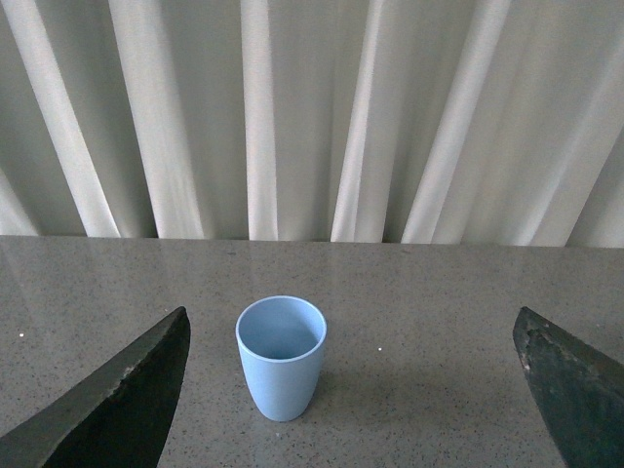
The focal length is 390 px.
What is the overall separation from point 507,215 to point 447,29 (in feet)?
1.061

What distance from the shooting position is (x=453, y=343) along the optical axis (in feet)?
1.529

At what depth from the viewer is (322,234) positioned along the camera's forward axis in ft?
2.218

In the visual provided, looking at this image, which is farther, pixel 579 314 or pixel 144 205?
pixel 144 205

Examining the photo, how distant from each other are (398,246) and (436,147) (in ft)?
0.571

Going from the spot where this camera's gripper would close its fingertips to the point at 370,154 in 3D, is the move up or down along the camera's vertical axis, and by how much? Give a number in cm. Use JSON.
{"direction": "up", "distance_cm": 14.1}

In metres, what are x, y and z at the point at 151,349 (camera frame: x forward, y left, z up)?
(0.080, 0.033, -0.023)

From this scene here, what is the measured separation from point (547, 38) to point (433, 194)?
0.242 m

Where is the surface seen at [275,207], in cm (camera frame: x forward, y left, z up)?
(61.1, 5.7, 5.1)

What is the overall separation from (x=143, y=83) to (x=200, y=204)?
191mm

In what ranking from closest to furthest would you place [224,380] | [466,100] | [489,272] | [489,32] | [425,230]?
[224,380] < [489,32] < [466,100] < [489,272] < [425,230]

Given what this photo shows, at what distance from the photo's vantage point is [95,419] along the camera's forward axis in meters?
0.063

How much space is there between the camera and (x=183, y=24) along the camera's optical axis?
0.475 m

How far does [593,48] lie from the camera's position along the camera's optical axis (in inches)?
19.28

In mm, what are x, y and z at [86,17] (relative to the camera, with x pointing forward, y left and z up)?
(487, 285, 282)

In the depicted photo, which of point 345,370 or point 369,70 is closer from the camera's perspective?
point 345,370

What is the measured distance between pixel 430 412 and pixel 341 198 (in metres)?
0.323

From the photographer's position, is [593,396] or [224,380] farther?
[224,380]

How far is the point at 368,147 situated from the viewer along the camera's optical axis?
0.537 metres

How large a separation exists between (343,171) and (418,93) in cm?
15.0

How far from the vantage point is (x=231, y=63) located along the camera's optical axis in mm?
522

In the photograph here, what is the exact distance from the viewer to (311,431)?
36.8cm

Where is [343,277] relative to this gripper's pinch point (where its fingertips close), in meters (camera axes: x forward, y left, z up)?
(0.471, -0.038, -0.034)

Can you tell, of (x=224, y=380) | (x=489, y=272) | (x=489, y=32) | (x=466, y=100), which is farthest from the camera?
(x=489, y=272)

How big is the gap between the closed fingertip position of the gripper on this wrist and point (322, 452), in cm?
30.3

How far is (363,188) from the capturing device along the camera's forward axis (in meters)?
0.581

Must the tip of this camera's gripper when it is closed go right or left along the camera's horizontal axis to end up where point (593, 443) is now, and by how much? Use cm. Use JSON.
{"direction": "right", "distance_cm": 4.6}
